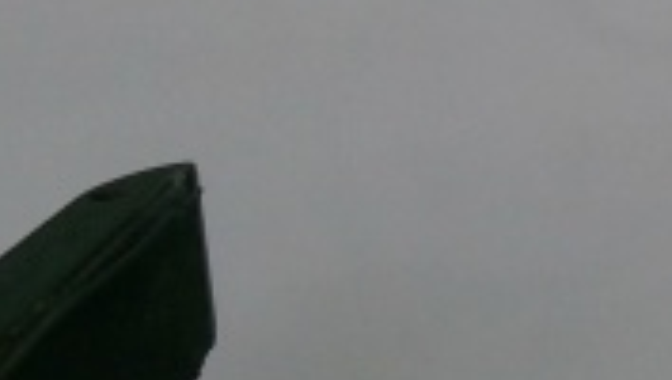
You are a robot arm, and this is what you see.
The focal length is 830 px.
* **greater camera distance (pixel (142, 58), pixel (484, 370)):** Pixel (142, 58)
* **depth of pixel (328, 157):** 26.7 cm
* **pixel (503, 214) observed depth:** 24.3 cm
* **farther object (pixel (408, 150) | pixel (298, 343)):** Pixel (408, 150)
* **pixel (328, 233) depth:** 24.2 cm
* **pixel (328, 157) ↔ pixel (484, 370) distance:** 9.3 cm
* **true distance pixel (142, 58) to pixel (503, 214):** 14.9 cm
